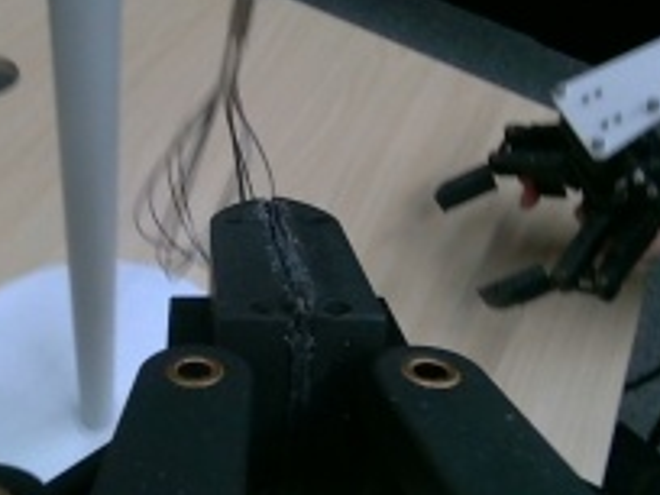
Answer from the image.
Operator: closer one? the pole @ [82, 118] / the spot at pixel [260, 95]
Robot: pole @ [82, 118]
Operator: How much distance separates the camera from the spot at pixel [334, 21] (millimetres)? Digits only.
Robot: 659
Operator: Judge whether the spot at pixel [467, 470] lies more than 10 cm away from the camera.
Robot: no
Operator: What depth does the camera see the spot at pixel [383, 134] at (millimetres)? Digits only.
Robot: 586
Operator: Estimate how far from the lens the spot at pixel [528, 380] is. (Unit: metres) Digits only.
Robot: 0.48
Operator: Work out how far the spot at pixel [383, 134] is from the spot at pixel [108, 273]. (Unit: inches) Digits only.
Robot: 14
